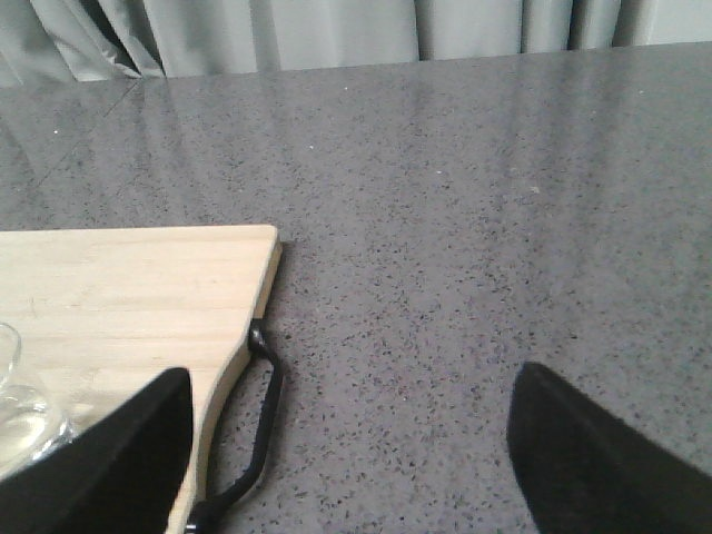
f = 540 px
1. Is the black strap handle near (206,514) positioned to the left or right of the gripper in this frame?
left
2. Compute the depth of the black strap handle near (206,514) in camera coordinates. Answer in inches.
~8.0 inches
